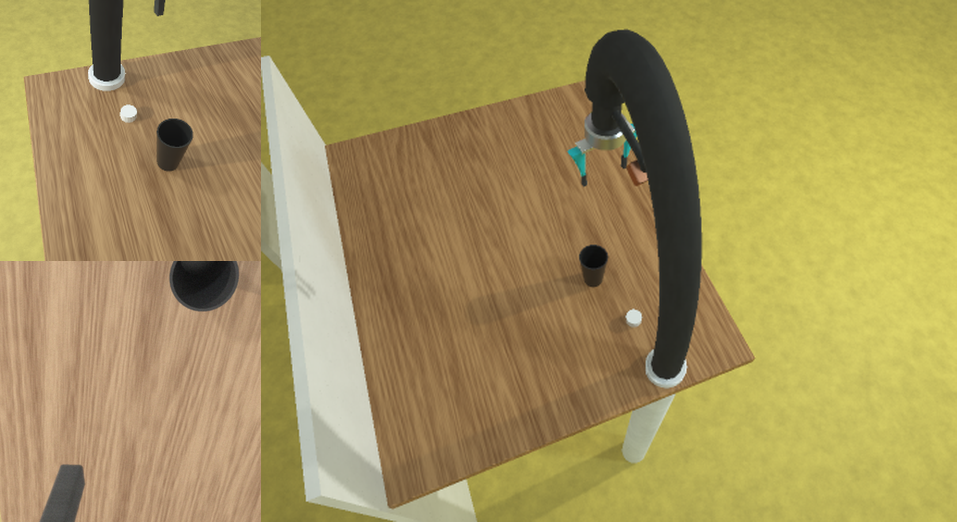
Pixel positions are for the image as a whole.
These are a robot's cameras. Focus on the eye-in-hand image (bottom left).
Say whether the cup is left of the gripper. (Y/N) N
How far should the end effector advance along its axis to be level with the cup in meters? 0.333
